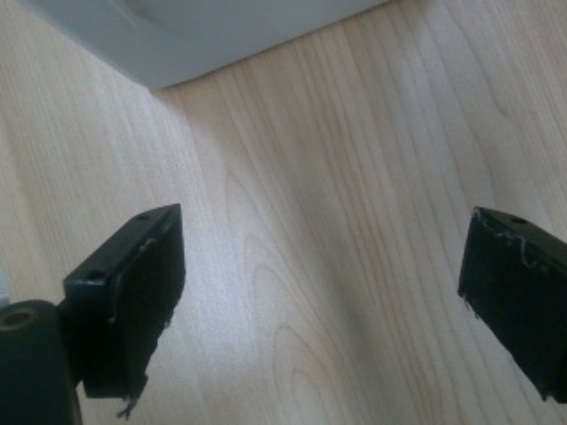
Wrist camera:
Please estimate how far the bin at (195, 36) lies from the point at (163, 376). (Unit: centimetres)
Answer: About 14.9cm
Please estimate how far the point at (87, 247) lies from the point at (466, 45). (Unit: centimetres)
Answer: About 19.9cm
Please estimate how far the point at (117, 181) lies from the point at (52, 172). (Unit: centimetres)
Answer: About 3.4cm
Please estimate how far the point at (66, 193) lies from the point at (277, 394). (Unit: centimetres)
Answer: About 13.8cm
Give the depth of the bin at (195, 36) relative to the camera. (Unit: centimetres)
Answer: About 14.3cm
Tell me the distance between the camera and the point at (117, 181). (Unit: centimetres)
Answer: About 18.4cm
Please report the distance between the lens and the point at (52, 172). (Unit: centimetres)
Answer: About 18.7cm
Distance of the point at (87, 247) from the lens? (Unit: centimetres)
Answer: About 18.4cm
